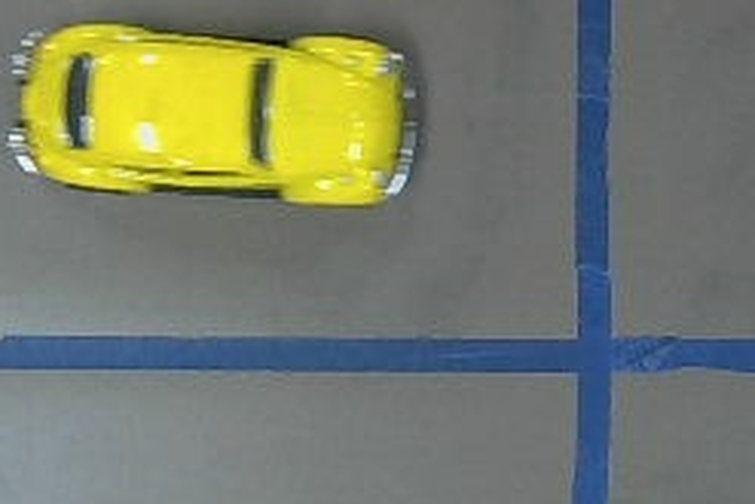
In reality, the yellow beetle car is 1.7 inches wide.
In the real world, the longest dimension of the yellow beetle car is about 4.5 inches.
